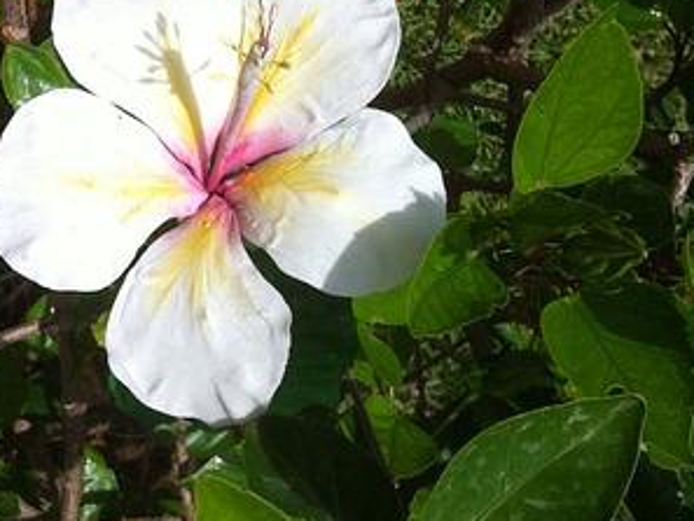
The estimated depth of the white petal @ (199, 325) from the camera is 21.1 in.
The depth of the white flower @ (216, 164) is 22.8 in.
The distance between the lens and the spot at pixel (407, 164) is 21.2 in.
